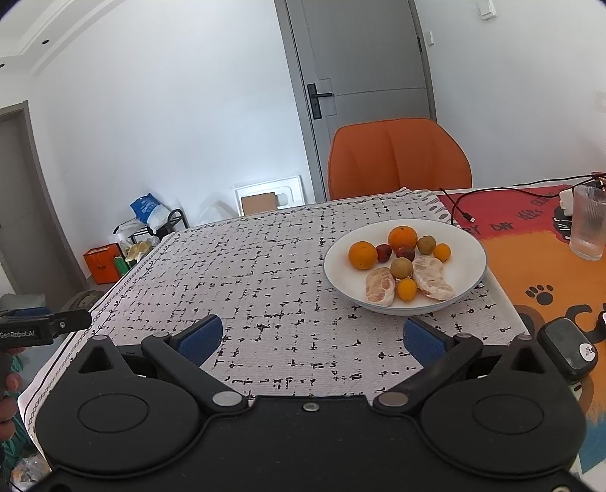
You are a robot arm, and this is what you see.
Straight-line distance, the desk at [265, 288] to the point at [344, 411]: 35.3 centimetres.
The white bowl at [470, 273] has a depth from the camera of 29.4 centimetres.
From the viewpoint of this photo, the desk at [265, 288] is 39.8 centimetres away.
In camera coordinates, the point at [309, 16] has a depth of 132.2 centimetres.
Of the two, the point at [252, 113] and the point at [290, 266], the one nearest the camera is the point at [290, 266].
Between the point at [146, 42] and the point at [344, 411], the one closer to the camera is the point at [344, 411].
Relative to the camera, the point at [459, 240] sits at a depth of 35.0 centimetres.
